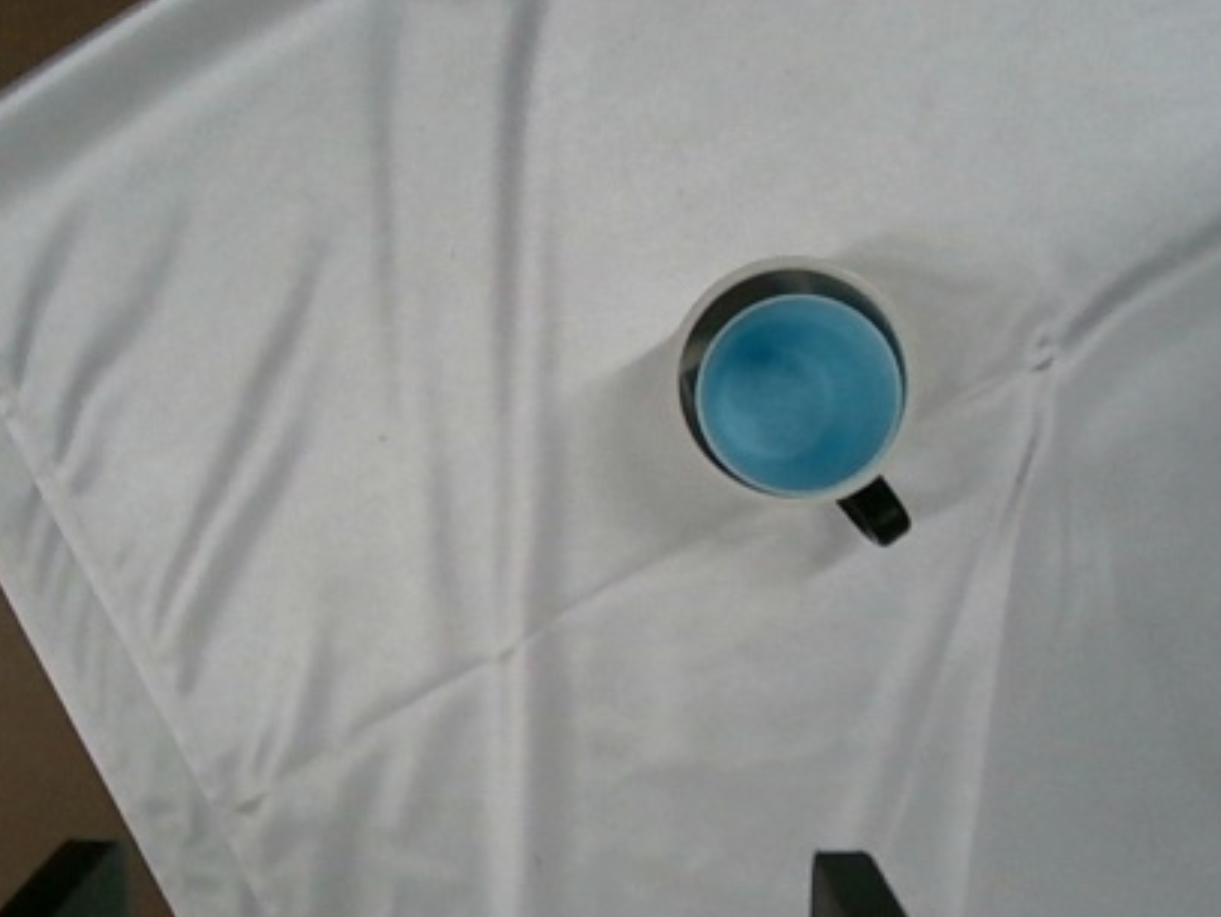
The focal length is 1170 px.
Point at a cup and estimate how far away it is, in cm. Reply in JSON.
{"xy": [792, 383], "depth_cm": 44.1}
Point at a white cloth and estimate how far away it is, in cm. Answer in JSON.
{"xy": [272, 317], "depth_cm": 54.4}
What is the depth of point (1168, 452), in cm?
51.2
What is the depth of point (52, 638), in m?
0.565
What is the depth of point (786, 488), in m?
0.442
